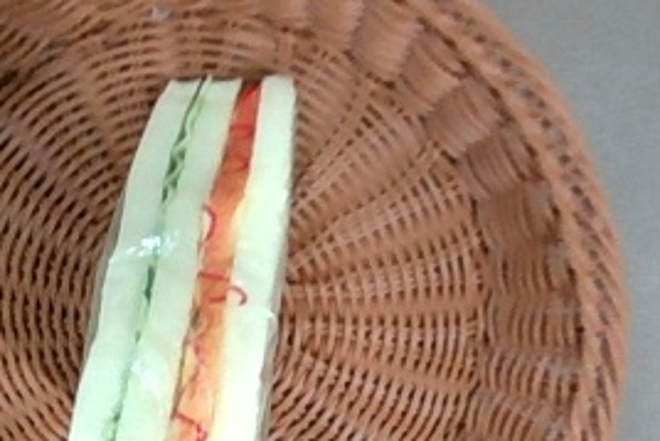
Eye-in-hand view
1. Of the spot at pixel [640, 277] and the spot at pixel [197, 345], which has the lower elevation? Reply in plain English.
Of the spot at pixel [640, 277] and the spot at pixel [197, 345], the spot at pixel [640, 277] is lower.
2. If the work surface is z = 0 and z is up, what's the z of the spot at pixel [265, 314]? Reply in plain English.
Measured up from the work surface, the spot at pixel [265, 314] is at 4 inches.
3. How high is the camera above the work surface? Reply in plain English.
The camera is 14 inches above the work surface.
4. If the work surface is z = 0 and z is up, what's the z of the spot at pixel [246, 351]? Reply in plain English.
Measured up from the work surface, the spot at pixel [246, 351] is at 4 inches.
